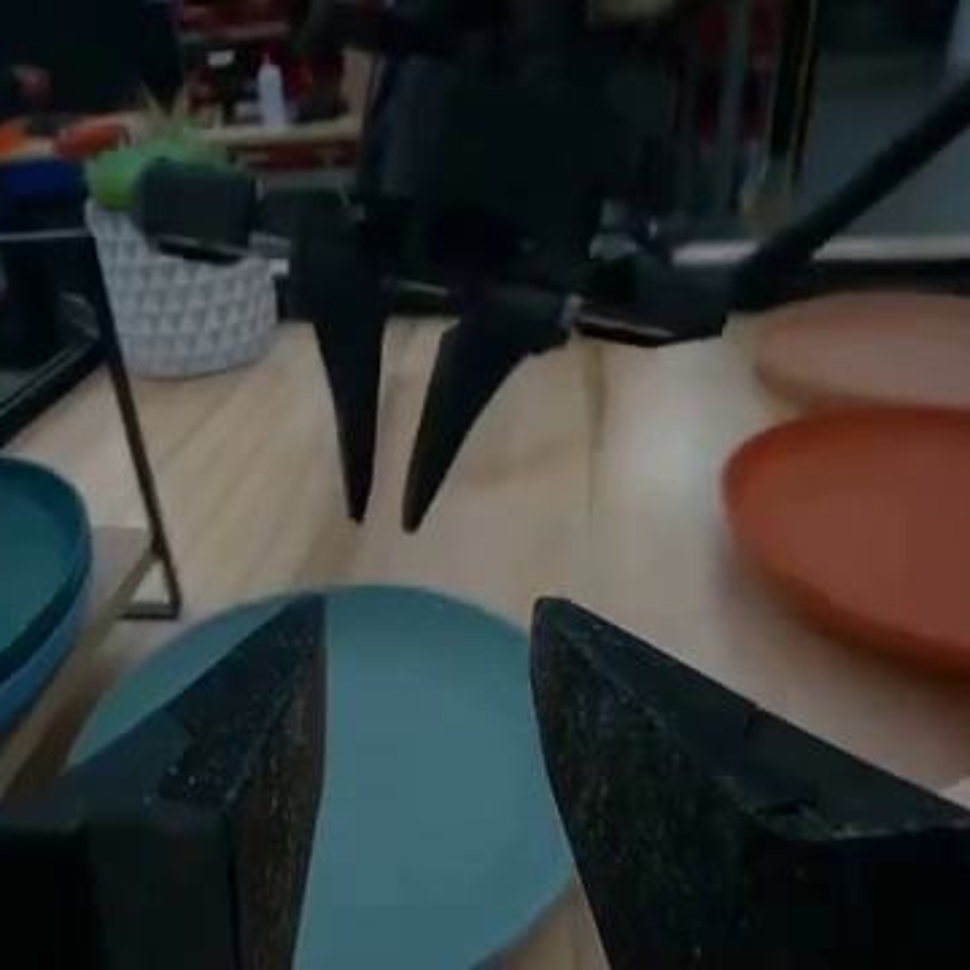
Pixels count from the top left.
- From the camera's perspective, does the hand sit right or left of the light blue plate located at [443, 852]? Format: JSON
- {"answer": "left"}
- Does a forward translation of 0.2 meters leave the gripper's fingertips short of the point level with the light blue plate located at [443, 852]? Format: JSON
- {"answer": false}
